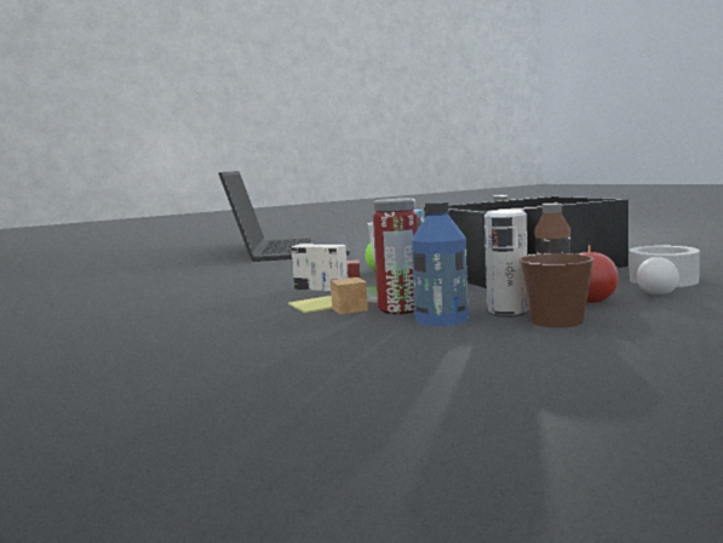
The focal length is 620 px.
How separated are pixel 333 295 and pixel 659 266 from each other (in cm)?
45.2

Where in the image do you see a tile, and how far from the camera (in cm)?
(313,304), 92.4 cm

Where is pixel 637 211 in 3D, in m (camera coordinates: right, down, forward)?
(0.930, -0.201, 2.035)

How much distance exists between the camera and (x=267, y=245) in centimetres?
159.0

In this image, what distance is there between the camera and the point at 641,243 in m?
1.34

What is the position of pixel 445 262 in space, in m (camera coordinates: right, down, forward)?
(0.103, -0.011, 0.757)

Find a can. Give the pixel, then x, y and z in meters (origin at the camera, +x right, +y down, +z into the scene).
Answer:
[505, 262], at (0.182, -0.012, 0.775)

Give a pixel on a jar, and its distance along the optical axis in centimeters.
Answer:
(395, 253), 82.3 centimeters

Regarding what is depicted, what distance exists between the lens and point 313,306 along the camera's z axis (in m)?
0.92

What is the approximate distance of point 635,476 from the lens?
389 mm

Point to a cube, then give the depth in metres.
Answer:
[349, 295], 0.866 metres

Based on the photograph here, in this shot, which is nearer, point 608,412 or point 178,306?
point 608,412

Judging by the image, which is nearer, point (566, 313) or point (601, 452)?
point (601, 452)

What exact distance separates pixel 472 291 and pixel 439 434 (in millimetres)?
509

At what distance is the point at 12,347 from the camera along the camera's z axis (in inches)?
31.78

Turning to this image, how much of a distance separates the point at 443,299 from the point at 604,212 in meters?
0.44

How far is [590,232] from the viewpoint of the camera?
3.404ft

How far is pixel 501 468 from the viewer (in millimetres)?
412

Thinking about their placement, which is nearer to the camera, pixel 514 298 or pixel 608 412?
pixel 608 412

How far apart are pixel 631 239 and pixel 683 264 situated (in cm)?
53.8

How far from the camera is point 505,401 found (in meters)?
0.52
